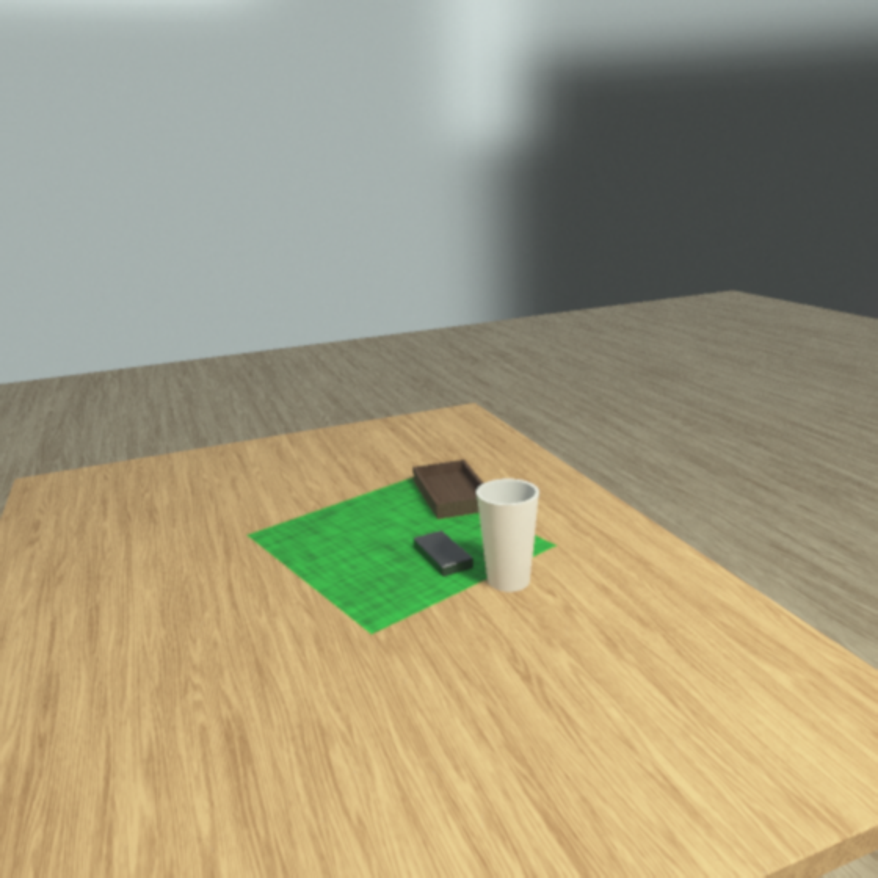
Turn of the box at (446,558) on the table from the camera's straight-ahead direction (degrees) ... 26
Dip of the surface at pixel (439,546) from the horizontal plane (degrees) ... 0
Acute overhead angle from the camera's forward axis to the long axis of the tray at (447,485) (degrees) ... 14
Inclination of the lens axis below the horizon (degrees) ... 21
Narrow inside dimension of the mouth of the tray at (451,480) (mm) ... 69
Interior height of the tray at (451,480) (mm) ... 17
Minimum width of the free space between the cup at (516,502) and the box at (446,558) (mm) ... 23
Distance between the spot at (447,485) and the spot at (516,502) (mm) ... 255
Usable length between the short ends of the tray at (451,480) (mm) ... 126
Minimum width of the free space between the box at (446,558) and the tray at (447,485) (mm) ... 57
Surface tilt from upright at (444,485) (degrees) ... 90
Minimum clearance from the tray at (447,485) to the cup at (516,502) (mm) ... 147
